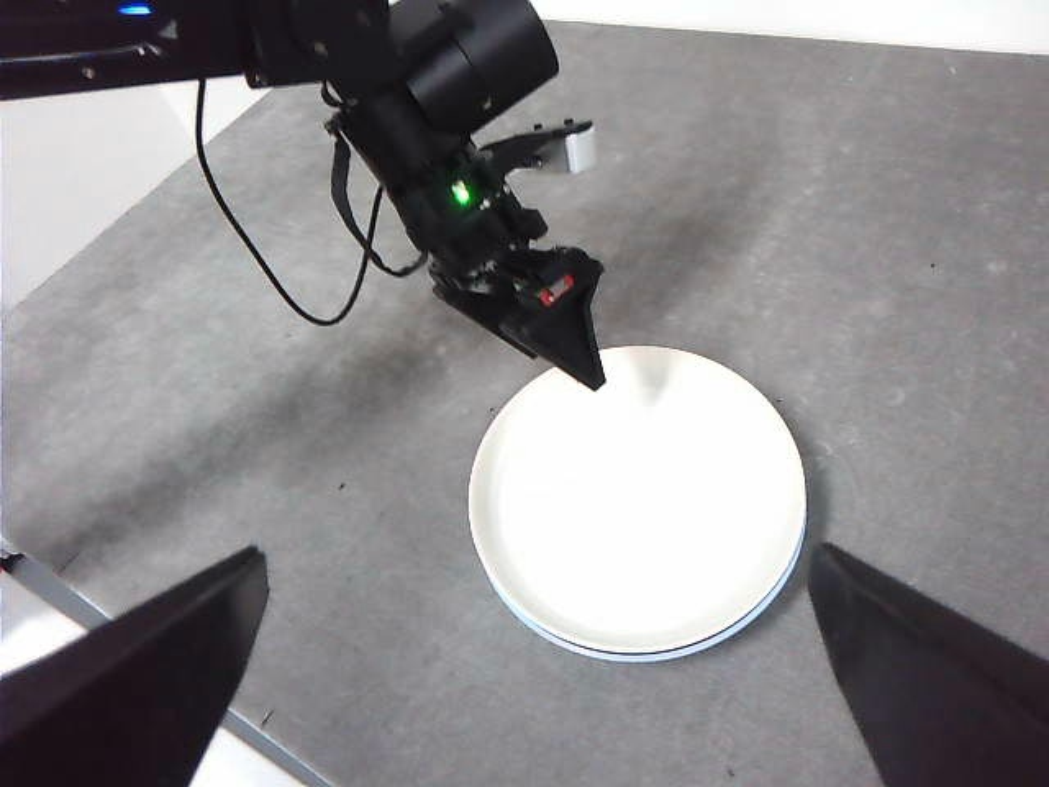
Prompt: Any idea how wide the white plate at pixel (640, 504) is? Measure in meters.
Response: My estimate is 0.202m.

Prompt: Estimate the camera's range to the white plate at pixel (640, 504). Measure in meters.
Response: Estimated at 0.475m.

